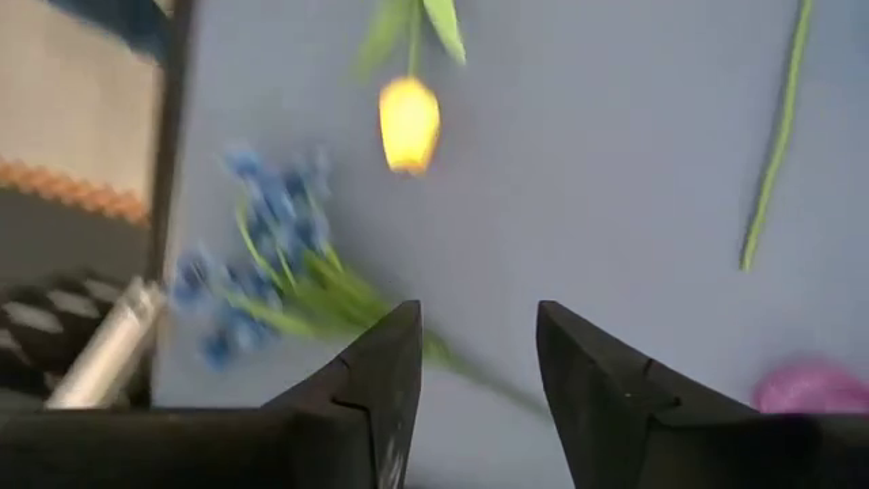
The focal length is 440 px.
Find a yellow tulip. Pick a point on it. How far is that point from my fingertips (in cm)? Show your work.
Where the fingertips would meet: pixel (484, 321), depth ≈ 10.9 cm
Yellow tulip: pixel (409, 101), depth ≈ 24.7 cm
Forward = object depth - fingertip depth = 24.7 - 10.9 = 13.8 cm
Right of the fingertips ≈ -2.9 cm
Down from the fingertips ≈ -10.0 cm
Distance = √(forward² + right² + down²) = √(13.8² + (-2.9)² + (-10.0)²) = 17.3 cm
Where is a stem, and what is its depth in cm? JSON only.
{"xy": [801, 34], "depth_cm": 25.2}
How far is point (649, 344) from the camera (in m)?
0.293
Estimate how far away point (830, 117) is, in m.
0.259
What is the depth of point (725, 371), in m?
0.293
